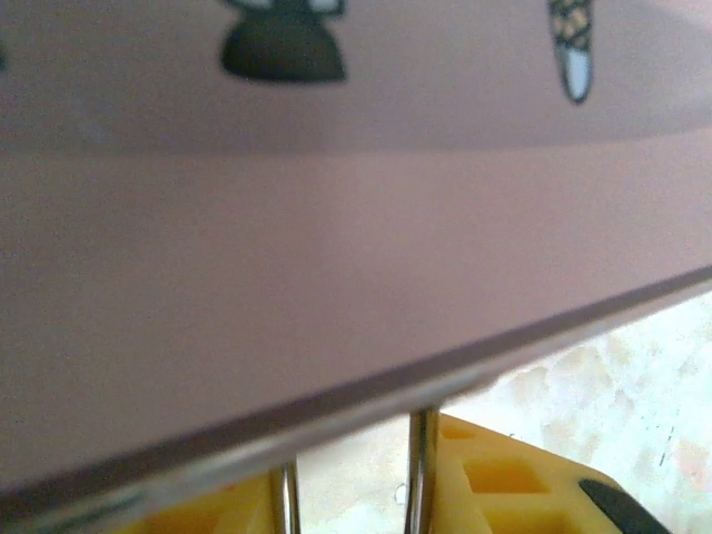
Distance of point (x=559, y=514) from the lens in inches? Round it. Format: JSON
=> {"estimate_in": 2}
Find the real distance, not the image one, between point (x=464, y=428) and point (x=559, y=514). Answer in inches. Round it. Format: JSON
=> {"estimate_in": 1}
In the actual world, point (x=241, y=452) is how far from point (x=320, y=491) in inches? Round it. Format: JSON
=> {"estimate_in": 2}
